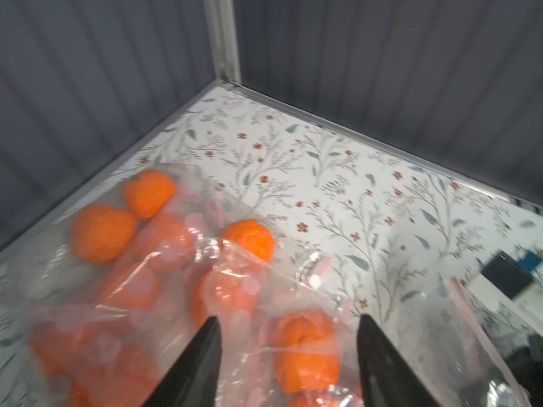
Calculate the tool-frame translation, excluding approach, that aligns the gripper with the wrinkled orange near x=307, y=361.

right by 1.8cm, down by 16.4cm

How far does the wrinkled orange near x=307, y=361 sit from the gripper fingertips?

18.6cm

